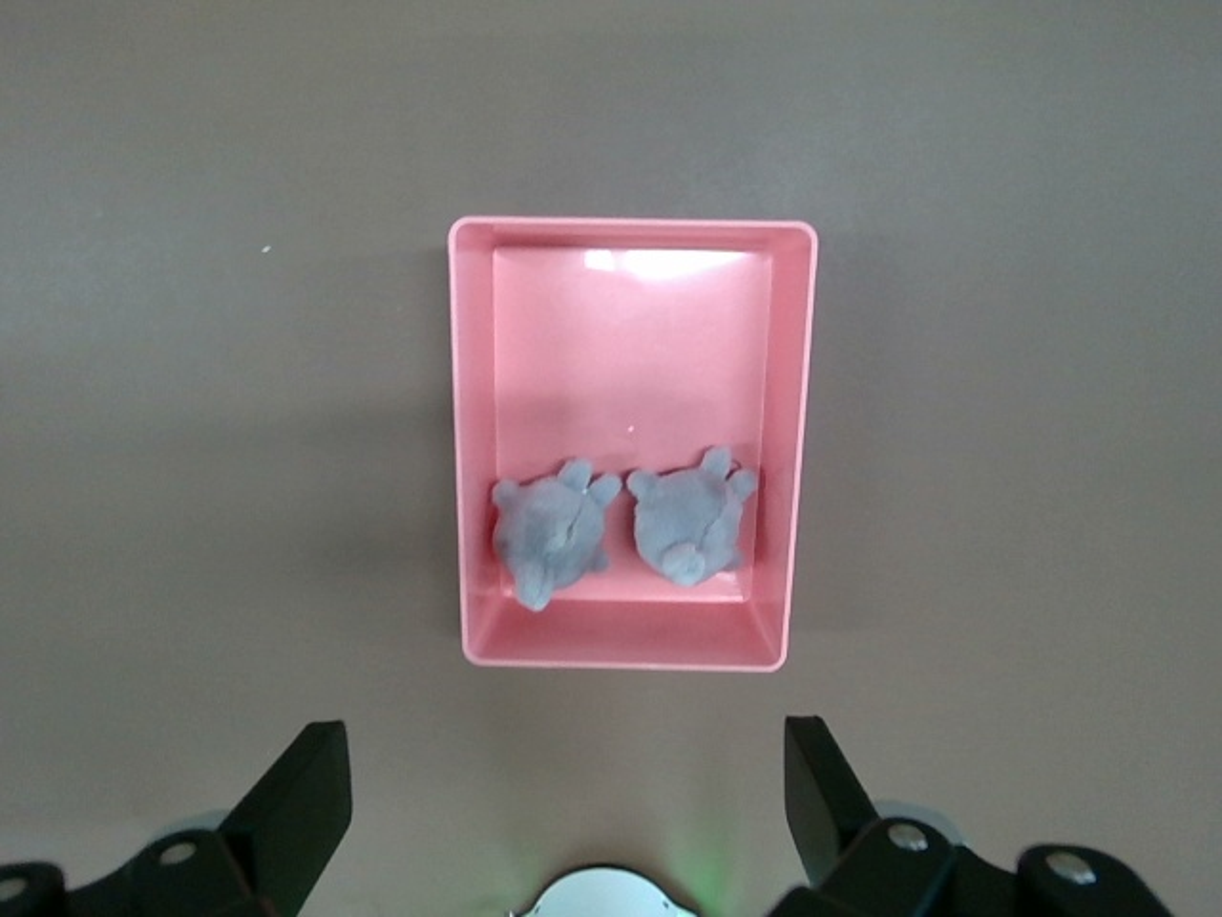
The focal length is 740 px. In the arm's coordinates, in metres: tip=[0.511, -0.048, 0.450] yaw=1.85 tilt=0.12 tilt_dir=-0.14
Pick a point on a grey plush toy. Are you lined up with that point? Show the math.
Grey plush toy: pixel (548, 526)
Going straight down, the gripper lands at: (623, 410)
Gap right in the image ≈ -0.054 m
Gap up in the image ≈ -0.077 m
Image right, in the arm's axes = (cos(yaw), sin(yaw)) = (cos(1.85), sin(1.85)) = (-0.276, 0.961)
Image up, in the arm's axes = (-sin(yaw), cos(yaw)) = (-0.961, -0.276)
Move = gap right × image right + gap up × image up = -0.054 × (-0.276, 0.961) + (-0.077) × (-0.961, -0.276) = (0.089, -0.031) m
New position = tip + move = (0.511, -0.048) + (0.089, -0.031) = (0.600, -0.079) m
Length of the move = √(0.089² + (-0.031)²) = 0.094 m
Lined up (within 0.02 m)? 0.094 ≥ 0.02, so no
